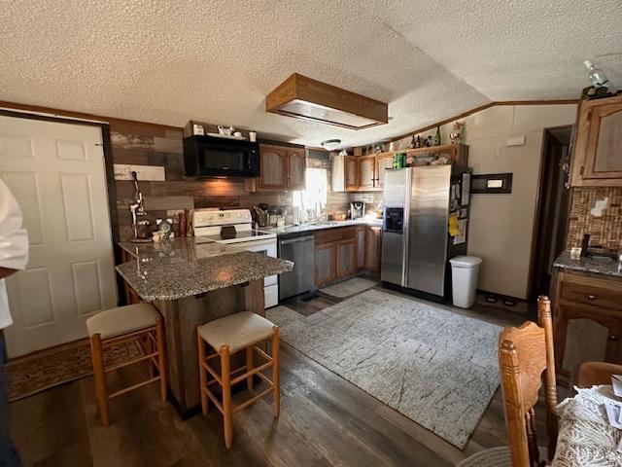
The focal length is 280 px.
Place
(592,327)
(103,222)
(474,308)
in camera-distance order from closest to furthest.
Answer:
(592,327) → (103,222) → (474,308)

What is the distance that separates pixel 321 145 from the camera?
460 centimetres

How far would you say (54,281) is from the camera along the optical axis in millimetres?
2631

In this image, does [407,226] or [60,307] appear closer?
[60,307]

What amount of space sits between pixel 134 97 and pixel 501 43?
2.94 m

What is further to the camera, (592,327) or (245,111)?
(245,111)

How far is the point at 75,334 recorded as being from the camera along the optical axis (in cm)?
279

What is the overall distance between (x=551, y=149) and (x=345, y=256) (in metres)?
3.06

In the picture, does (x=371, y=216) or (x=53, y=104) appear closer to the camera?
(x=53, y=104)

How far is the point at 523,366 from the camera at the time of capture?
33.4 inches

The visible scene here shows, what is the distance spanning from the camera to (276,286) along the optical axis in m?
3.53

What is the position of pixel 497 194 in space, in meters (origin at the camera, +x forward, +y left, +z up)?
(3.74, -2.44, 0.52)

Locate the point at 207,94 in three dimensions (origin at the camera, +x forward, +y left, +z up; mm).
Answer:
(2611, 949, 1270)

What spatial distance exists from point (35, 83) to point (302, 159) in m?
2.78

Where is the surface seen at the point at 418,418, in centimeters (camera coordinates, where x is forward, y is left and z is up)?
(180, -68, -117)

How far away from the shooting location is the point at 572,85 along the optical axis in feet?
8.69

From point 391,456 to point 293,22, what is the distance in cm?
266

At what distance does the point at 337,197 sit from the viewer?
5.23 metres

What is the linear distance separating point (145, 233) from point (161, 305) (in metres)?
1.49

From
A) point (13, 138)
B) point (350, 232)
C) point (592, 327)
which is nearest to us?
point (592, 327)

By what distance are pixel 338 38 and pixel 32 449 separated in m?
3.18

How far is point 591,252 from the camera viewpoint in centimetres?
232

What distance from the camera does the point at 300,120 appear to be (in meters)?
3.35
